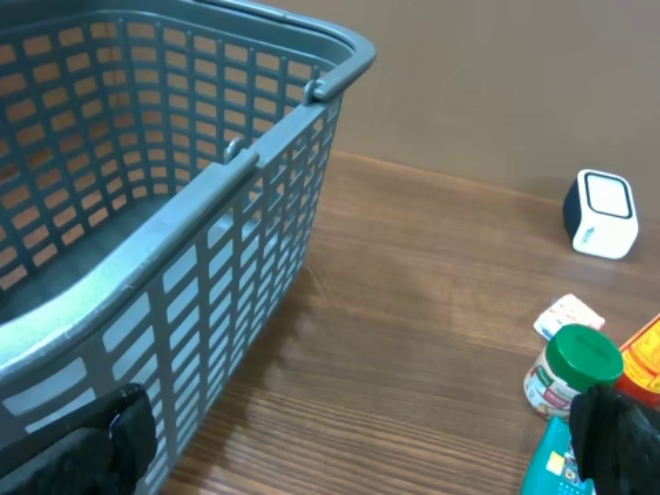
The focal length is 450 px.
Q: find the forward offset of the green pouch seen at x=553, y=466 from the fingertips along the gripper's axis
(in inches) Just the number.
A: 7.9
Q: Would you say the green pouch seen at x=553, y=466 is left or right of the gripper?
A: right
Q: Along the gripper frame's vertical axis, how far is the green pouch seen at x=553, y=466 from where the gripper points (inches)? Just the number. Use signs: + is up.
A: -10.9
